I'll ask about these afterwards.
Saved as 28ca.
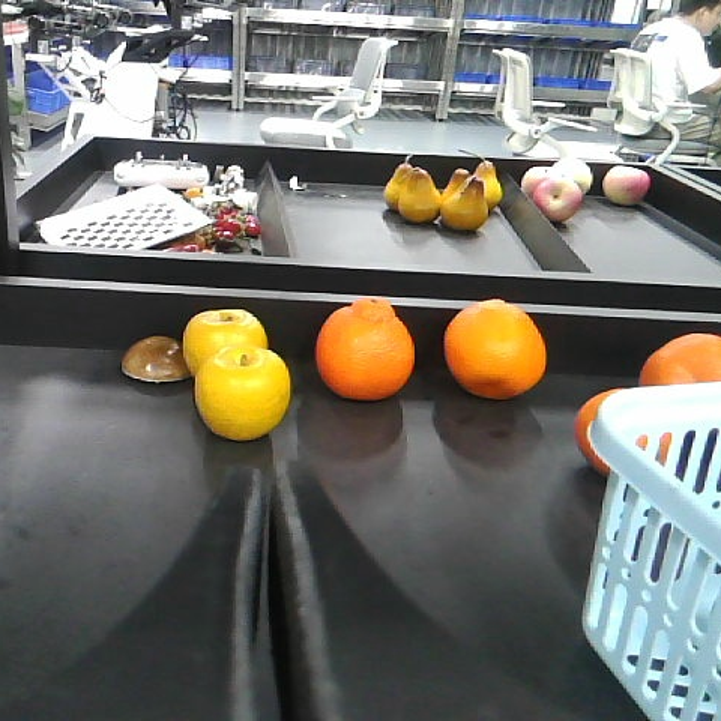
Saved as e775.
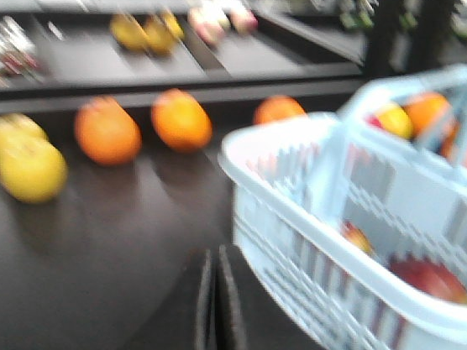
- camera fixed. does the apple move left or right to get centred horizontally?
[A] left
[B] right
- B
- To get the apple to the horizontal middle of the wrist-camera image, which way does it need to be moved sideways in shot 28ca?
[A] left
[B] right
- A
